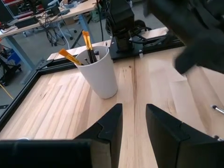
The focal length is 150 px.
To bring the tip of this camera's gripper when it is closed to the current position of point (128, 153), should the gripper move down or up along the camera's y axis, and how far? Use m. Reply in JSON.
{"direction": "down", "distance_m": 0.110}

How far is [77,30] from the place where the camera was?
11.854ft

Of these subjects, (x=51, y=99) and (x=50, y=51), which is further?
(x=50, y=51)

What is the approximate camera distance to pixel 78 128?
14.28 inches

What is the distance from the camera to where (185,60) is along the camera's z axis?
0.588 feet

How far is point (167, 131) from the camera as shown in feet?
0.215

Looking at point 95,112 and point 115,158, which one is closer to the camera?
point 115,158

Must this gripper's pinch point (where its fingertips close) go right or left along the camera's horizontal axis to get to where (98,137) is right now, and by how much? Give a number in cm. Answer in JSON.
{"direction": "left", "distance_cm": 2.2}

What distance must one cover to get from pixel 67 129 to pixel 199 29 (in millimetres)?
343

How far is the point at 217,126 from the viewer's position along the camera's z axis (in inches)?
10.37

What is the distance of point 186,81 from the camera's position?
1.208ft

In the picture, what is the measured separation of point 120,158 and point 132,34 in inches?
17.95

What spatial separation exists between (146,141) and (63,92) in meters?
0.318

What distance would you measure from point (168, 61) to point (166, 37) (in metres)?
0.090

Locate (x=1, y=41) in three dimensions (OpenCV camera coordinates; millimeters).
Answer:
(-2040, -794, 2919)

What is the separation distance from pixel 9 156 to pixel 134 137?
28.6 centimetres

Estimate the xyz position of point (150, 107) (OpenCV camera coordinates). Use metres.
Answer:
(0.025, 0.015, 0.097)

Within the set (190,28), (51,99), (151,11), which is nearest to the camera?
(190,28)

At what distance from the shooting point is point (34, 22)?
1830 mm

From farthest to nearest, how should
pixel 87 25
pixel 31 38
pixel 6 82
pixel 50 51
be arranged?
pixel 31 38 → pixel 50 51 → pixel 6 82 → pixel 87 25

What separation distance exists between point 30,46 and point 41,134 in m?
4.069

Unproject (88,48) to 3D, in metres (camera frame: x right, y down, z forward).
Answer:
(-0.056, -0.085, 0.366)

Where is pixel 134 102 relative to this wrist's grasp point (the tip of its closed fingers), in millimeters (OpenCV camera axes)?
(39, 24, 262)

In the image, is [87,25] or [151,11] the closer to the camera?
[151,11]

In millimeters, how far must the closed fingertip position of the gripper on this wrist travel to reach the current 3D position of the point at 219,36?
145

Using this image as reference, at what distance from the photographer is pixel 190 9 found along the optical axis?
215 mm

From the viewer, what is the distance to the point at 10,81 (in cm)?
267.1
